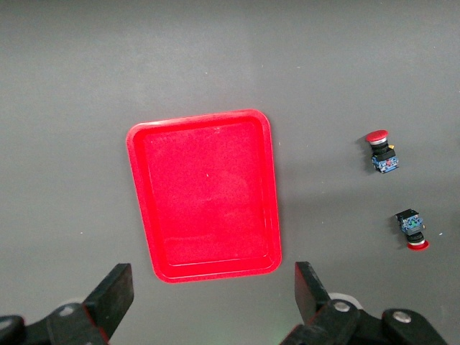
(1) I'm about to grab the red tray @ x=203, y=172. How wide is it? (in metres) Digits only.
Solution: 0.264
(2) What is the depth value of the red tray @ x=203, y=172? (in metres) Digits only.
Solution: 0.547
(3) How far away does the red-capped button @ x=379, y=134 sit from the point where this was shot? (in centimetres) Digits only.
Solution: 51.3
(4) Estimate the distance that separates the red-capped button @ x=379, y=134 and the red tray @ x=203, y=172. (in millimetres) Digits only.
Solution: 337
